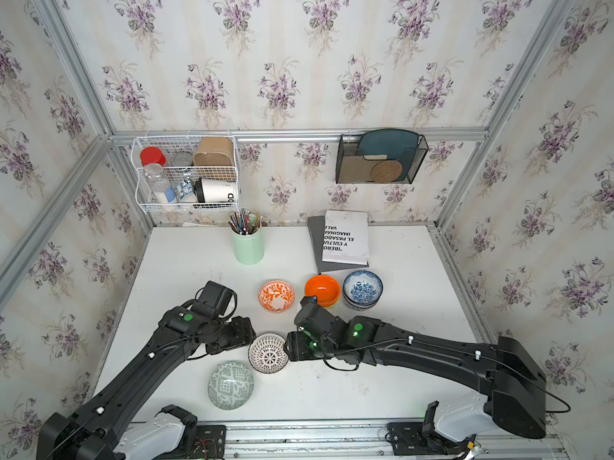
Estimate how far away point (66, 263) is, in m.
0.81
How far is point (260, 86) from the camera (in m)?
0.89
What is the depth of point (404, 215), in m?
1.26
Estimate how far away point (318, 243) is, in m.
1.12
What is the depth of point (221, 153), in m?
0.90
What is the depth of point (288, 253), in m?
1.14
